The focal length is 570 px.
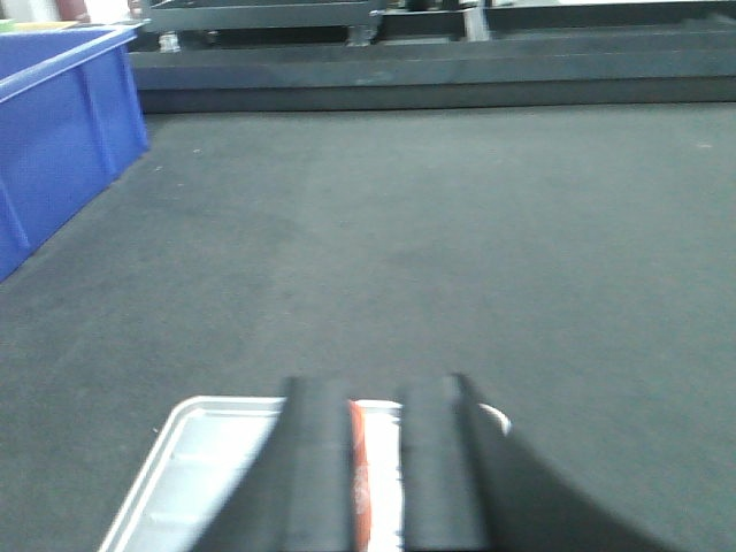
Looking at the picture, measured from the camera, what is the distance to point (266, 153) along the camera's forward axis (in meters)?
0.826

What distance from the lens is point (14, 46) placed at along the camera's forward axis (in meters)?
0.787

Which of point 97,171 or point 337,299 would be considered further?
point 97,171

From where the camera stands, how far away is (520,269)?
1.776 ft

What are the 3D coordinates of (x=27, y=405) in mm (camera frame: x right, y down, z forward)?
(-253, 111, 423)

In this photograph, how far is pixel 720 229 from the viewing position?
0.580m

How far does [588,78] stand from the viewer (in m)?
0.894

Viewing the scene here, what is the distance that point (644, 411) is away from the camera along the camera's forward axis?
39.0cm

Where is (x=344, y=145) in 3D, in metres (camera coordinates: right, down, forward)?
(-0.036, -0.163, 0.835)

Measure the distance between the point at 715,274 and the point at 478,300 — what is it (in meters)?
0.217

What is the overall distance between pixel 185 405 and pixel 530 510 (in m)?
0.379

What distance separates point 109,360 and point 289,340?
14.4 cm

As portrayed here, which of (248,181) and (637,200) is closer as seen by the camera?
(637,200)

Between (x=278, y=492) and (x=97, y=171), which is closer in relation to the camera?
(x=278, y=492)

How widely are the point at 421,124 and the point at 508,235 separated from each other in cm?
35.1

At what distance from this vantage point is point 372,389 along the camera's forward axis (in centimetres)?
42.1

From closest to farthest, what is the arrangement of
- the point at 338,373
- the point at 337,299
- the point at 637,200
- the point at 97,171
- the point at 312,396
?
1. the point at 312,396
2. the point at 338,373
3. the point at 337,299
4. the point at 637,200
5. the point at 97,171

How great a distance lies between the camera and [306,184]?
73.0 cm

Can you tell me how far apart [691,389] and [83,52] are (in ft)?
2.335

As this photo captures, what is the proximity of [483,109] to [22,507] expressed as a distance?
0.804 m

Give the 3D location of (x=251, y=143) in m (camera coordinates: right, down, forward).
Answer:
(-0.178, -0.172, 0.864)

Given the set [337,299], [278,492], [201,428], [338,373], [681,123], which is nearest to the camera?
[278,492]

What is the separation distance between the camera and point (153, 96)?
3.255 feet
